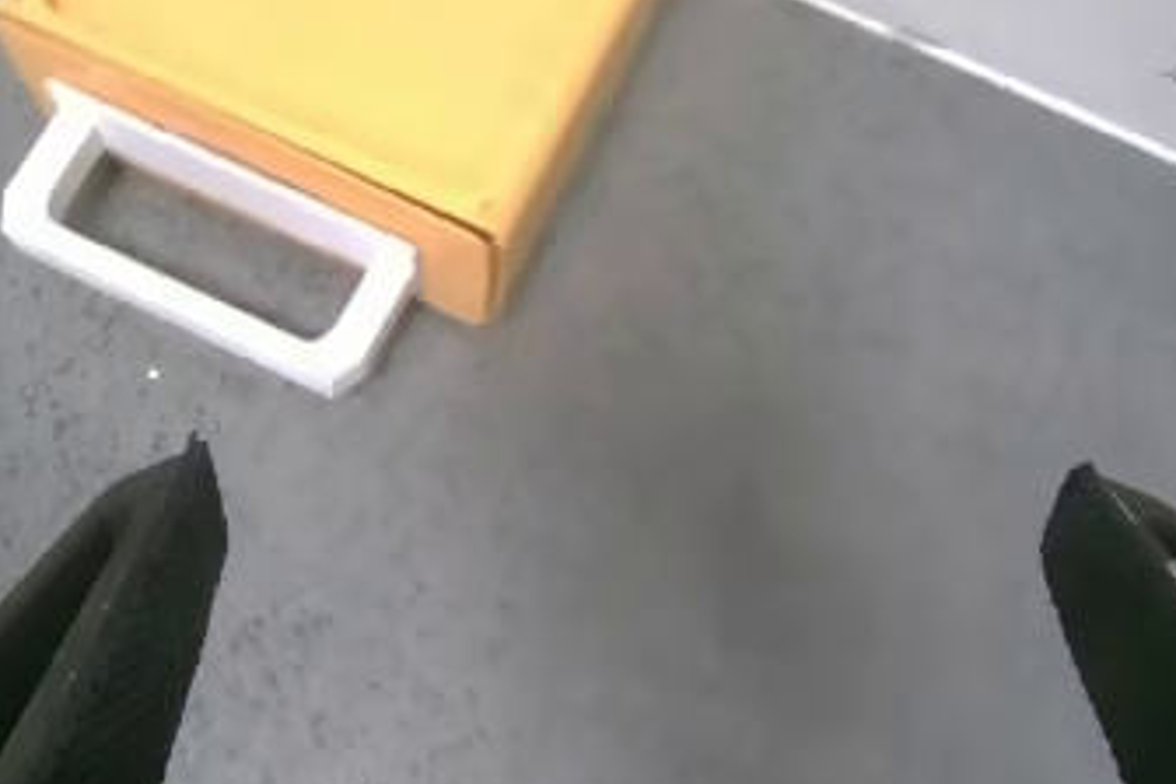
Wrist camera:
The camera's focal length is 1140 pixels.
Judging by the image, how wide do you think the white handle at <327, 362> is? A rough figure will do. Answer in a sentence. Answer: The width across the white handle at <327, 362> works out to 0.06 m.
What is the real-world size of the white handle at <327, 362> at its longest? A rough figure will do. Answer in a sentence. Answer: The span of the white handle at <327, 362> along its longest direction is 0.15 m.
